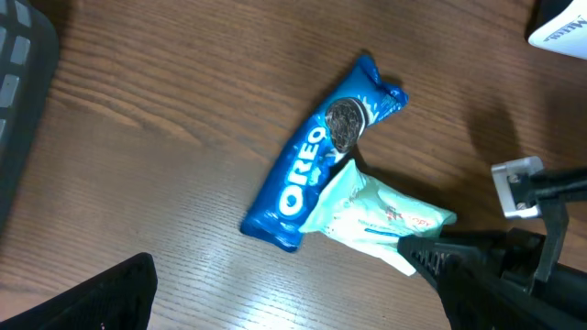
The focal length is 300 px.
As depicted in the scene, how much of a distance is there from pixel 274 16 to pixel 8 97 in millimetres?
233

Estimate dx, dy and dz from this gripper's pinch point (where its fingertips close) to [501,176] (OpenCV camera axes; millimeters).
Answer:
(145, -26, 112)

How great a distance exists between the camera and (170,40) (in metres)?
0.286

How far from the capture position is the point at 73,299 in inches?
2.60

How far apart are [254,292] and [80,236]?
18.4 cm

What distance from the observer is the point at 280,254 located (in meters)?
0.300

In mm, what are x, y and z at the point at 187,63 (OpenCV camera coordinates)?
(-105, -99, 287)

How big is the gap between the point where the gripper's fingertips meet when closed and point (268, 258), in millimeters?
216

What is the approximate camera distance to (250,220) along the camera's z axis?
28.0 cm

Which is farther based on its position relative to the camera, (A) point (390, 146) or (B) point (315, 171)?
(A) point (390, 146)

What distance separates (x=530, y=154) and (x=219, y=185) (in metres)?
0.315

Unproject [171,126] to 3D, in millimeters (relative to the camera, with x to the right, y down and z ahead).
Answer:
(-122, -38, 291)

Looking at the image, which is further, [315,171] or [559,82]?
[559,82]

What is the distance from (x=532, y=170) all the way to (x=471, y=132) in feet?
0.355

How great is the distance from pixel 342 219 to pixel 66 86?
293mm

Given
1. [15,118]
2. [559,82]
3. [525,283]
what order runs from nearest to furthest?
[525,283]
[15,118]
[559,82]

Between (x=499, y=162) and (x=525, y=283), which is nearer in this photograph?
(x=525, y=283)

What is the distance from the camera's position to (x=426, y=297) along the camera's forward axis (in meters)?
0.306

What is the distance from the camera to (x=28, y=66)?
245 mm

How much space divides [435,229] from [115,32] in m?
0.352

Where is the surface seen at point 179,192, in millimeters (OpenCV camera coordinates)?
(-116, 27, 295)

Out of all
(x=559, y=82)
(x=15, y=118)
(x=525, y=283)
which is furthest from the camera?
(x=559, y=82)

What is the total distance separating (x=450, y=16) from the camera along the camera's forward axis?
28.9 cm

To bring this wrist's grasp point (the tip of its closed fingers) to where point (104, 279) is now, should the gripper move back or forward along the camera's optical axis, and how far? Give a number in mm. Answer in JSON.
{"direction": "back", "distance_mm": 20}

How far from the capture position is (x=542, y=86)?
0.967ft

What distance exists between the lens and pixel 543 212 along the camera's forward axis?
19.2 cm

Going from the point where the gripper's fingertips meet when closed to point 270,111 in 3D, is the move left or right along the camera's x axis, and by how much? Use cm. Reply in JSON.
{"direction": "left", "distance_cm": 2.5}
